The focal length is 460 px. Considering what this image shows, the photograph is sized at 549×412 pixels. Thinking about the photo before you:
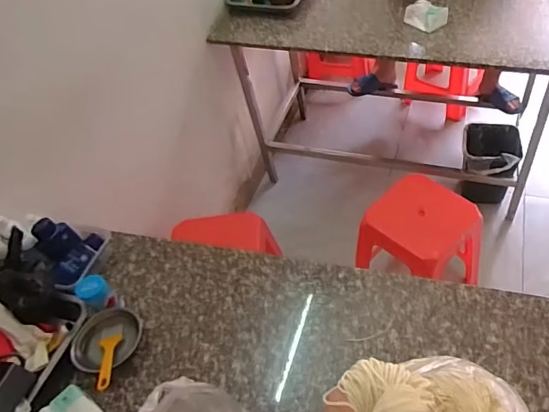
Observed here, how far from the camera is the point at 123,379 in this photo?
838 mm

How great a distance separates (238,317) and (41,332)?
337 mm

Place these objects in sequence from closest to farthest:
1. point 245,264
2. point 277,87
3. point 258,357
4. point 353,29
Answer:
point 258,357, point 245,264, point 353,29, point 277,87

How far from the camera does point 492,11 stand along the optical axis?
56.50 inches

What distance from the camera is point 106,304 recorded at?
0.908 m

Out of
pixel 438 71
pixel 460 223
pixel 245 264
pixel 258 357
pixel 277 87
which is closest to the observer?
pixel 258 357

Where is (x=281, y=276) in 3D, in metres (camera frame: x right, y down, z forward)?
(0.017, 0.141, 0.913)

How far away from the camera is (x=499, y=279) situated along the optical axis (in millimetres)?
1558

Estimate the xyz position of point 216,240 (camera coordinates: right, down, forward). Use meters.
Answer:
(-0.155, 0.098, 1.337)

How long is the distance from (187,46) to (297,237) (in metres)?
0.935

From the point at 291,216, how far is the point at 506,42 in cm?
113.5

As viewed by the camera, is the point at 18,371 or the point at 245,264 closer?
the point at 18,371

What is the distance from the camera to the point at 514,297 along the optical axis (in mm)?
777

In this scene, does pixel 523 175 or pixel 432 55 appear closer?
pixel 432 55

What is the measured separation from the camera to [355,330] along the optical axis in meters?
0.805

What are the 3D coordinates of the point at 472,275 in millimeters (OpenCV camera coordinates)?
(677, 237, 1459)

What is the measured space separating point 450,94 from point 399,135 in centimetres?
31.2

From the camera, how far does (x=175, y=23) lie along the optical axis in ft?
4.693

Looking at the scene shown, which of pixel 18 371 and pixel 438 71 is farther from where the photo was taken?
pixel 438 71

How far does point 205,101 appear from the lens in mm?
1658

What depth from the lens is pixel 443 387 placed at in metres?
0.624

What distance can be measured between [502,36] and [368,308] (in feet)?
3.367

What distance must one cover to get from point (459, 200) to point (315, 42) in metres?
0.679
